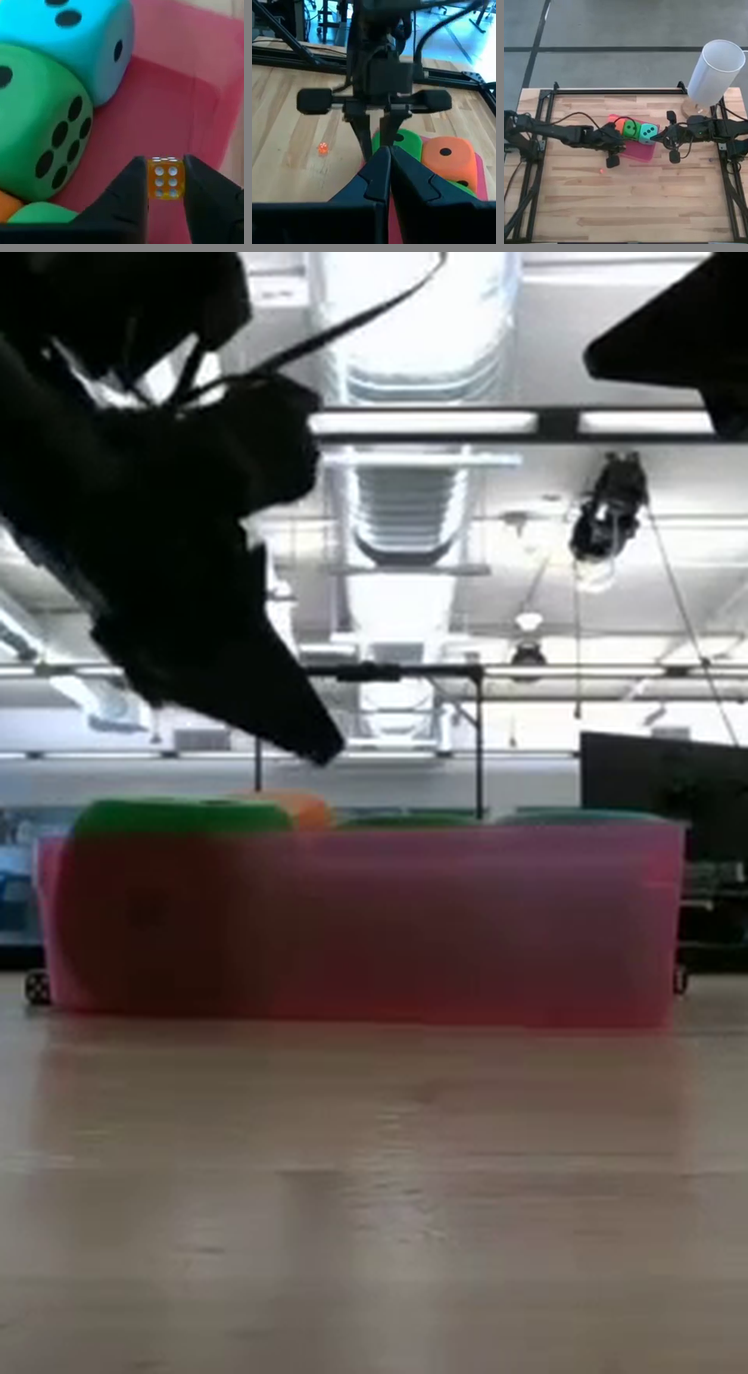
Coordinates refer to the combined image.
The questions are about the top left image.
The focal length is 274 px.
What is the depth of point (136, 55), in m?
0.258
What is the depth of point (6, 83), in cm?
15.1
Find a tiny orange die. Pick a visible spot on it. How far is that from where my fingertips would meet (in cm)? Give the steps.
Where the fingertips would meet: pixel (166, 165), depth ≈ 11.0 cm
Tiny orange die: pixel (166, 178), depth ≈ 10.2 cm
Forward = object depth - fingertip depth = 10.2 - 11.0 = -0.8 cm
Right of the fingertips ≈ -0.1 cm
Down from the fingertips ≈ 0.3 cm
Straight-line distance = sqrt(forward^2 + right^2 + down^2) = sqrt((-0.8)^2 + (-0.1)^2 + 0.3^2) = 0.9 cm
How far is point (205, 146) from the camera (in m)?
0.217
